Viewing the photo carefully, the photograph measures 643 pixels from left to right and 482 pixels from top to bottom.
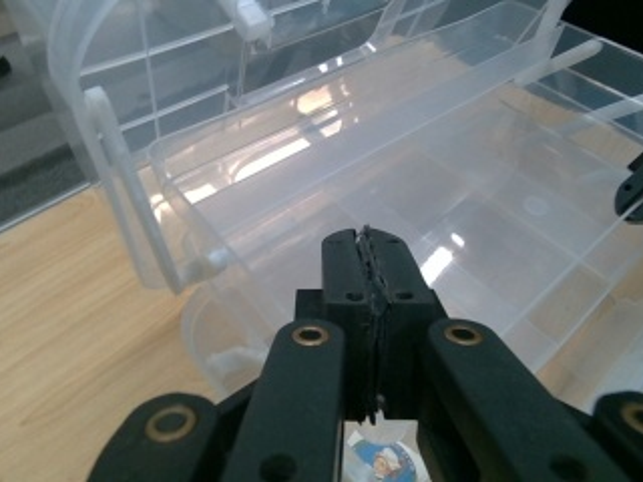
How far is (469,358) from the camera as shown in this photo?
6.7 cm

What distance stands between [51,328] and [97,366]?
0.05m

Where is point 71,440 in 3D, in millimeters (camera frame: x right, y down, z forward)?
(-165, 132, 282)

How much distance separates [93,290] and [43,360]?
0.211ft

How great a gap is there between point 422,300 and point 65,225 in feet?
1.33

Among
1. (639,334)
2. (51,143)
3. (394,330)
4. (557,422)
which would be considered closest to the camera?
(557,422)

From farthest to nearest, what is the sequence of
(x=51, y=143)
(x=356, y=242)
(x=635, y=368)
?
(x=51, y=143) > (x=635, y=368) > (x=356, y=242)

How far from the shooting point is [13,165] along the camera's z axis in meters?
1.20

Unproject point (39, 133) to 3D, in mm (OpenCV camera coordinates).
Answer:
(-863, -329, 1300)

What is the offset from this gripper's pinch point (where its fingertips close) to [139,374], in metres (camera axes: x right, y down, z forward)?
(-0.140, 0.091, 0.199)

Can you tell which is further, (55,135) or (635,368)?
(55,135)

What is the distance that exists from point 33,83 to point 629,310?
5.817 ft

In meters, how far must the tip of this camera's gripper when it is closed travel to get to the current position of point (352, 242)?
0.01

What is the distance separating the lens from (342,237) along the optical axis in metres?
0.13

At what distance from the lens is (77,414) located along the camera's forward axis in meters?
0.29

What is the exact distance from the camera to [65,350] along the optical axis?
0.32 meters

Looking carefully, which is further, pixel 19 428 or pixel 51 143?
pixel 51 143

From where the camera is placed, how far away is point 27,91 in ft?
4.69

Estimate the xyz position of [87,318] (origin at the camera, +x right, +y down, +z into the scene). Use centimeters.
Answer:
(-18.5, 6.1, 33.8)

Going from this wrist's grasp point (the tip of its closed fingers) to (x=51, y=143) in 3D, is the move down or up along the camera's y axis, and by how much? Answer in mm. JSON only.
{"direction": "up", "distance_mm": 298}

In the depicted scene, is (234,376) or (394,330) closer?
(394,330)

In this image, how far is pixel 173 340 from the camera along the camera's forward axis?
0.33 meters

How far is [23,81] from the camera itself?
1.47 meters

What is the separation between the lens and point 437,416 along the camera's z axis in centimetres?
7.2

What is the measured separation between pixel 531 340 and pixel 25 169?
54.05 inches

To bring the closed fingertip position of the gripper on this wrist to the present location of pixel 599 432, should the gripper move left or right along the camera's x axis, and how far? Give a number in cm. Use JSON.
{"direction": "right", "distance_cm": 2.8}
